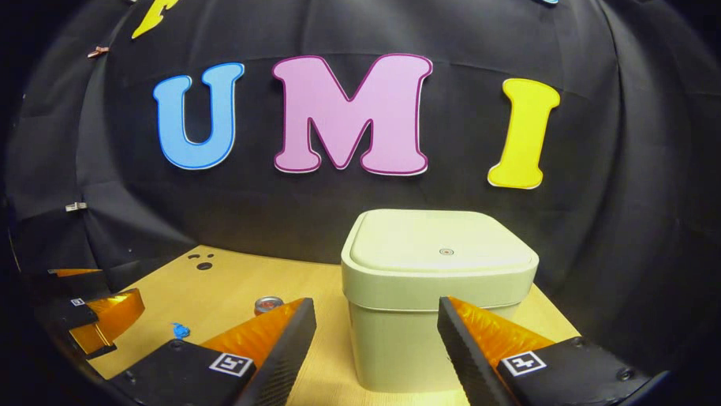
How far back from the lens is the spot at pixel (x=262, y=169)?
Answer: 58.5 cm
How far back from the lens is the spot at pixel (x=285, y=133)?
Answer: 53.6 cm
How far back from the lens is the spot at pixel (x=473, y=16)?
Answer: 37.2 cm
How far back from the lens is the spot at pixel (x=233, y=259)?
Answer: 73.6 cm
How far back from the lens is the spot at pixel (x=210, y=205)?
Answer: 65.6 cm
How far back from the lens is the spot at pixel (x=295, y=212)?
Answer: 63.5 cm
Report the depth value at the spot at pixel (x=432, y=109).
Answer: 48.3 cm
